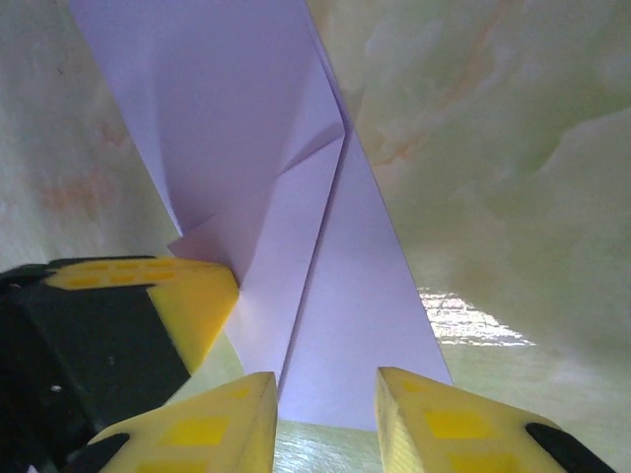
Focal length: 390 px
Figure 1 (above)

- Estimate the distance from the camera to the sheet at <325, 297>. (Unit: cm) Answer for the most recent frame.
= 13.5
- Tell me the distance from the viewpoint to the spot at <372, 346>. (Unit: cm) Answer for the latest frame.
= 13.1
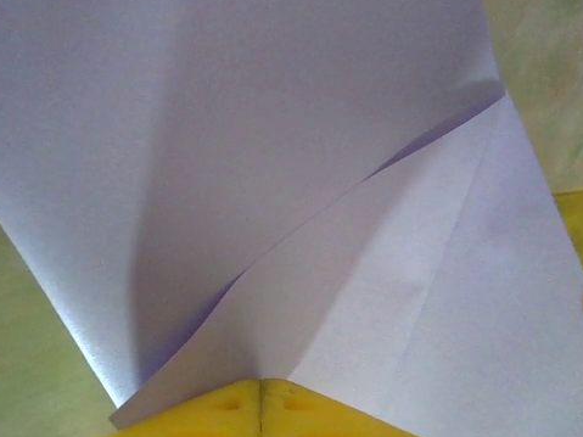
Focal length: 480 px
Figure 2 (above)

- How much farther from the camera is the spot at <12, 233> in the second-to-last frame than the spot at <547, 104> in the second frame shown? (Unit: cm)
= 18.3
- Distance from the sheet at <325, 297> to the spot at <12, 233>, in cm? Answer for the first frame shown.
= 31.0
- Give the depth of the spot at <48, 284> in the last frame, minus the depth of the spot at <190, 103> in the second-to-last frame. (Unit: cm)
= -7.7
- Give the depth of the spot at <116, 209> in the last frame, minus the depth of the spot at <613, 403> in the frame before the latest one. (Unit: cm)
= -2.5
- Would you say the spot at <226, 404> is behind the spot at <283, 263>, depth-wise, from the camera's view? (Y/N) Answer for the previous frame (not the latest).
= N
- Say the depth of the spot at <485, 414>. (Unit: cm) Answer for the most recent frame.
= 15.0
